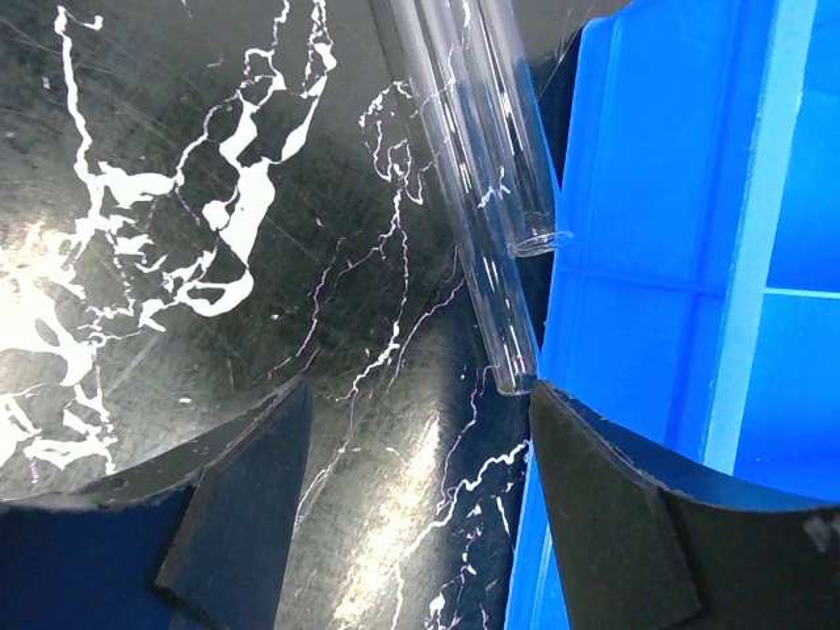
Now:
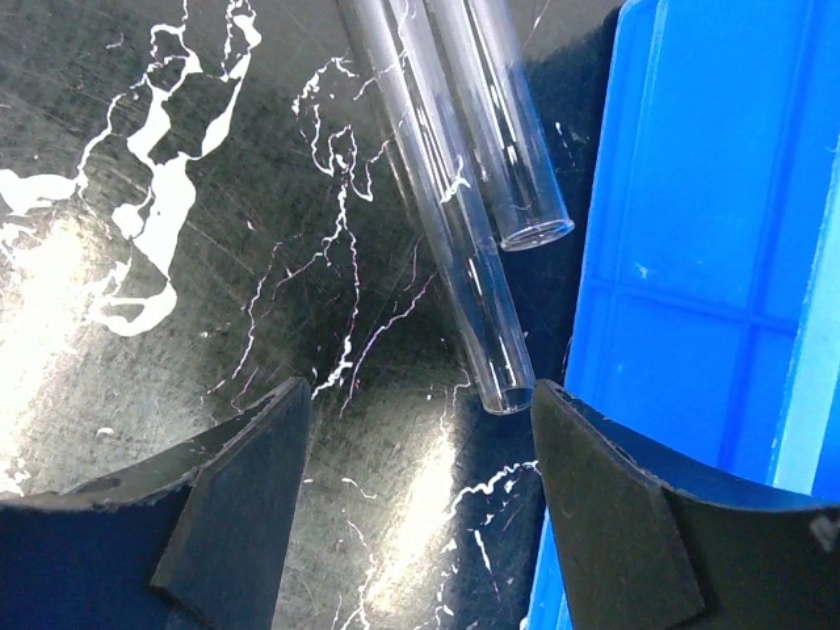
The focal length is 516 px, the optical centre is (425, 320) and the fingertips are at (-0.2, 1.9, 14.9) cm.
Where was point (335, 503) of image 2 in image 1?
[379, 470]
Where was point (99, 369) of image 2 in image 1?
[182, 345]
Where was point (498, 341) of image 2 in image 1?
[510, 333]
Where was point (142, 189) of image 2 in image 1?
[229, 188]
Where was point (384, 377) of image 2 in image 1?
[426, 357]
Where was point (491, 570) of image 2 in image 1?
[509, 533]
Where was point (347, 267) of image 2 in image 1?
[398, 260]
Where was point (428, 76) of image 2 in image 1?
[469, 103]
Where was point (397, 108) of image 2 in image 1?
[443, 126]
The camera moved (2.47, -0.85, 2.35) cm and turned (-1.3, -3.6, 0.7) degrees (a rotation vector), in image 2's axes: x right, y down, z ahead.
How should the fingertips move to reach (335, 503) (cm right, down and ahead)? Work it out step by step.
Match in image 1: (379, 470)
Lens distortion: small
Without the rotation = (379, 470) rotated by (1.3, 3.6, -0.7) degrees = (413, 457)
Disparity in x = 413 − 335 = 78 px
Pixels from centre = 413 − 425 = -12 px
Depth = (focal length × move right − pixels from centre × move ahead) ÷ disparity = (516 × 2.47 − (-12) × 2.35) ÷ 78 = (1274.52 − (-28.2)) ÷ 78 = 1302.72 ÷ 78 = 16.7 cm
Right of the camera = (x − centre x) × depth ÷ focal length = (335 − 425) × 16.7 ÷ 516 = -2.9 cm
Down from the camera = (y − centre y) × depth ÷ focal length = (503 − 320) × 16.7 ÷ 516 = 5.9 cm
Offset = (right, down, depth) − fingertips = (-2.9, 5.9, 16.7) − (-0.2, 1.9, 14.9) = (-2.7, 4.0, 1.8) cm
Would closing now pinch that exact spot? no
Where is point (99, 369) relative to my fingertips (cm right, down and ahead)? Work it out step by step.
Match in image 1: (182, 345)
Lens distortion: small
Without the rotation = (182, 345) rotated by (1.3, 3.6, -0.7) degrees = (221, 335)
Disparity in x = 221 − 99 = 122 px
Pixels from centre = 221 − 425 = -204 px
Depth = (focal length × move right − pixels from centre × move ahead) ÷ disparity = (516 × 2.47 − (-204) × 2.35) ÷ 122 = (1274.52 − (-479.4)) ÷ 122 = 1753.92 ÷ 122 = 14.4 cm
Right of the camera ≈ -9.3 cm
Down from the camera ≈ 1.4 cm
Offset = (right, down, depth) − fingertips = (-9.3, 1.4, 14.4) − (-0.2, 1.9, 14.9) = (-9.1, -0.5, -0.5) cm
Would closing now pinch that exact spot? no
